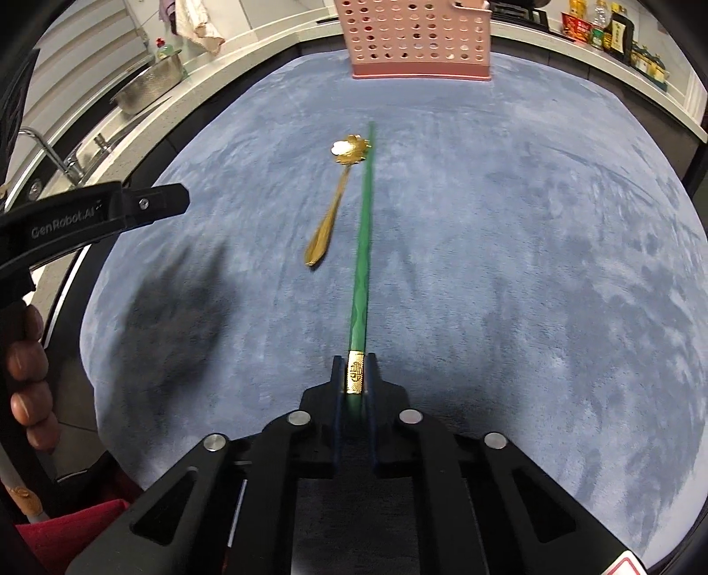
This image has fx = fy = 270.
Point (278, 314) and point (159, 224) differ in depth, and the closer of them is point (278, 314).
From the viewpoint of this photo, point (526, 309) is 119 millimetres away.
The estimated depth of point (324, 251) from the camera is 158 millimetres.
The Euclidean distance from point (203, 395) to point (278, 314) measures 68 millimetres.
The distance between the lens and point (203, 395) is 135 millimetres.
